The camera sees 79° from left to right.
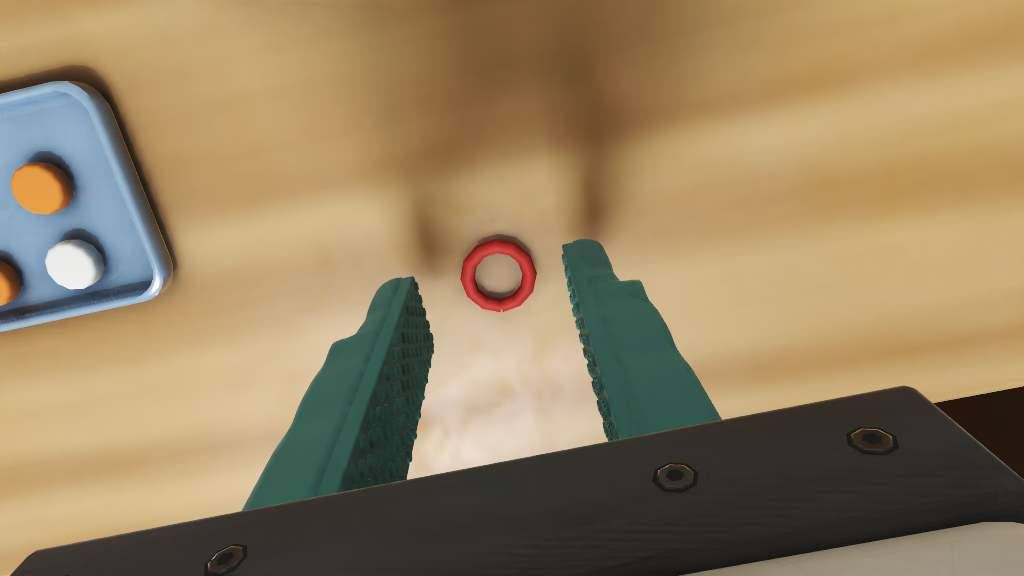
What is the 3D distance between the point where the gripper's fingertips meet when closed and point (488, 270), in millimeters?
28

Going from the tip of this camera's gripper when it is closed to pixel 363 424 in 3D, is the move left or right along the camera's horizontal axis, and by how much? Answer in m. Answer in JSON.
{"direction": "left", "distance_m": 0.022}

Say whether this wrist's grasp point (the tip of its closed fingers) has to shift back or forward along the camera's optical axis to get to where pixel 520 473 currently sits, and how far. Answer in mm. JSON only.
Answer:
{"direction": "back", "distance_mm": 113}

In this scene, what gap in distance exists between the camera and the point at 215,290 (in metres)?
0.213

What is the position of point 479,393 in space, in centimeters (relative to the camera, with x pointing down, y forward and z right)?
(3.8, 22.6, -1.2)

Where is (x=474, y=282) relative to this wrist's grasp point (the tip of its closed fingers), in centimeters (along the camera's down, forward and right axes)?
(-0.4, 2.4, -0.8)

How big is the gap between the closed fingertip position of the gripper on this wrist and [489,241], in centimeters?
2.7

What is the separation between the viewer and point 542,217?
0.206 m

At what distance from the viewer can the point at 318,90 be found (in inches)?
7.62

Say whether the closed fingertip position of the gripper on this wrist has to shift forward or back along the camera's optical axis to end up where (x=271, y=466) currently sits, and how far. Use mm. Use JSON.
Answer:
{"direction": "back", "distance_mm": 81}

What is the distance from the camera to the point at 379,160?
0.200 metres

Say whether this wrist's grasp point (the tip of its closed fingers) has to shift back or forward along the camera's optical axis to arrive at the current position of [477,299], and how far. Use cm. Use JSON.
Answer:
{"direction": "forward", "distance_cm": 2.4}

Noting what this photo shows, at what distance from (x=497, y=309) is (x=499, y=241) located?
23mm

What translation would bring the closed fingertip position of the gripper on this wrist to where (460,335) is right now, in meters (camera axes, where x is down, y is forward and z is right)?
(0.014, 0.033, -0.013)

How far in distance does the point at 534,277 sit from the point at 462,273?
0.024 m

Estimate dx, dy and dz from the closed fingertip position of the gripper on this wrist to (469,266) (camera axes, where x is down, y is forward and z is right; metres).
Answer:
(-0.010, 0.021, -0.009)

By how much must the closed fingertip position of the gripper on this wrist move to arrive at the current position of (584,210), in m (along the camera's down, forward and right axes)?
(-0.028, 0.020, 0.029)

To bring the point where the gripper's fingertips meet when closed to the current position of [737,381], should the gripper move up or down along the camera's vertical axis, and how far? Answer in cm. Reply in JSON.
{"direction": "down", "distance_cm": 3.1}

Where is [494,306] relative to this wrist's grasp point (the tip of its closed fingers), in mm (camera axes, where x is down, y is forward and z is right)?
(4, 25, -1)
